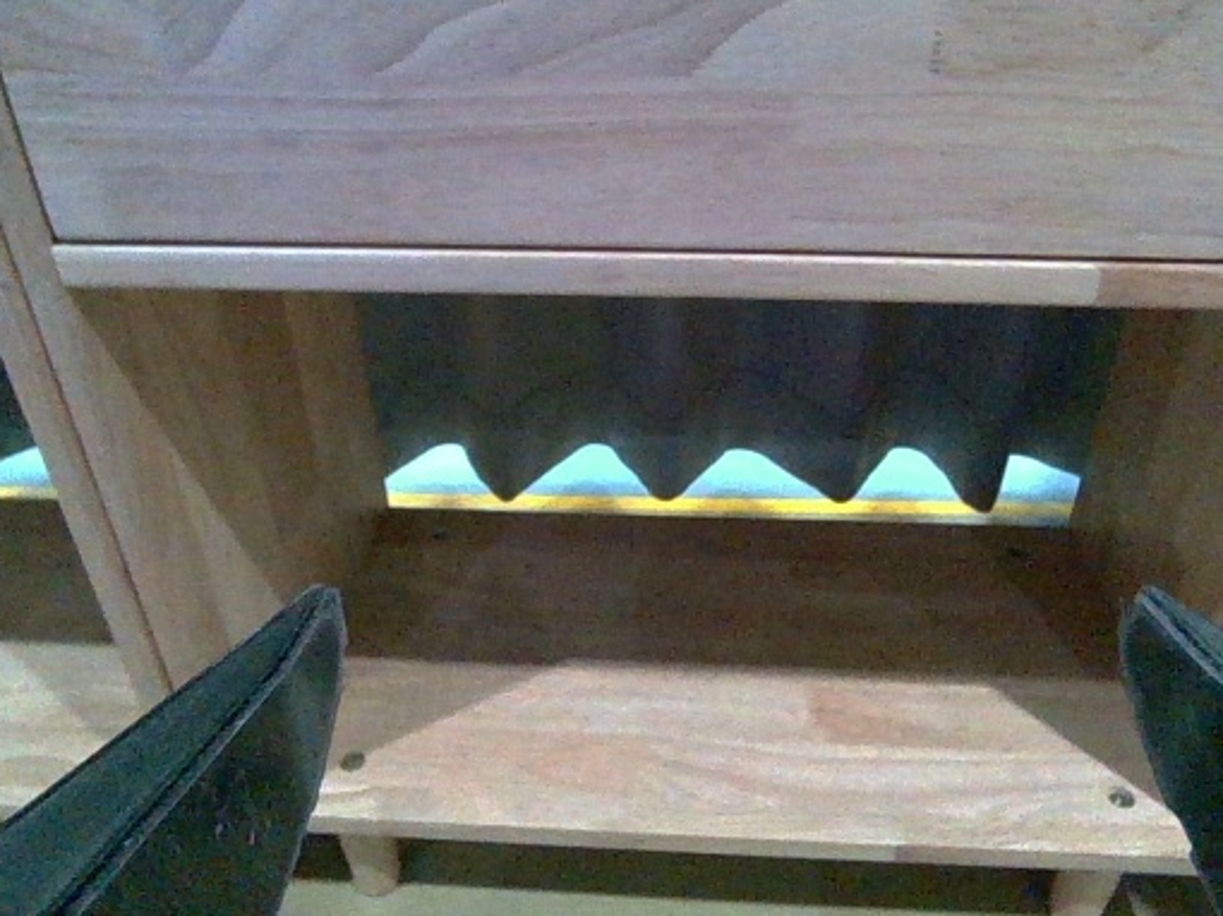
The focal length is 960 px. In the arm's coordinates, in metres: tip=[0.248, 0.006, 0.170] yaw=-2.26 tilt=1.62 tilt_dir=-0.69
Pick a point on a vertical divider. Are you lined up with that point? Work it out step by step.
Vertical divider: pixel (20, 370)
Where the gripper would land if lowered straight down: below the picture
Error right in the picture: about -0.280 m
Error up in the picture: about 0.286 m
Picture right, in the arm's axes = (cos(yaw), sin(yaw)) = (cos(-2.26), sin(-2.26)) = (-0.636, -0.772)
Picture up, in the arm's axes = (-sin(yaw), cos(yaw)) = (0.772, -0.636)
Move = error right * picture right + error up * picture up = -0.280 * (-0.636, -0.772) + 0.286 * (0.772, -0.636) = (0.399, 0.034) m
Goal = tip + move = (0.248, 0.006) + (0.399, 0.034) = (0.647, 0.040) m
Distance to move = sqrt(0.399^2 + 0.034^2) = 0.400 m
Lined up (within 0.02 m)? 0.400 >= 0.02, so no
